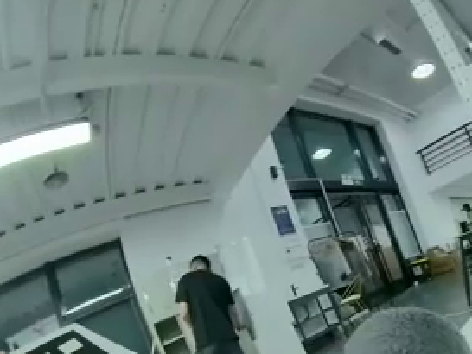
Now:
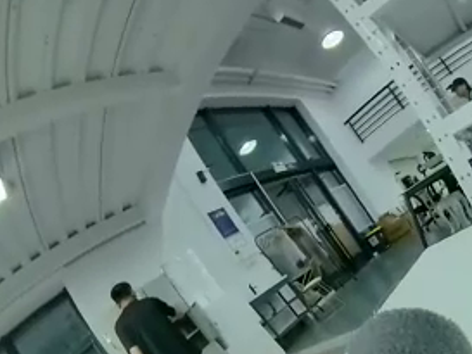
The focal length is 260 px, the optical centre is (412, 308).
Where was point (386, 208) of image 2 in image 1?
[436, 242]
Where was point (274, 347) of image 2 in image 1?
[298, 350]
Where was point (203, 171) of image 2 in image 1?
[276, 167]
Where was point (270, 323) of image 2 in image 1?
[301, 326]
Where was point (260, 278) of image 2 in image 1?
[303, 281]
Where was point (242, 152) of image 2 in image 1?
[316, 157]
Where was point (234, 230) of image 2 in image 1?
[291, 230]
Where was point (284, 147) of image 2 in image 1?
[355, 162]
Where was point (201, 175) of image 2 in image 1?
[274, 170]
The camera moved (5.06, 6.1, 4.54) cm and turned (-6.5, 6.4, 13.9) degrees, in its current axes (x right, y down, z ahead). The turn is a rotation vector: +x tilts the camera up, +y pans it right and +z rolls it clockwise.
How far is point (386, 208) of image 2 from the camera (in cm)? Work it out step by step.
Match in image 1: (436, 242)
Lens distortion: small
With the camera's turn undone = (436, 242) rotated by (6.5, -6.4, -13.9) degrees = (387, 209)
Parallax in x = 387 - 386 = 1 px, too small to triangulate
Estimated depth ≈ 545.0 cm
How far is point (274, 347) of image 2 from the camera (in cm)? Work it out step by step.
Match in image 1: (298, 350)
Lens distortion: too large to triangulate
Estimated depth ≈ 292.6 cm
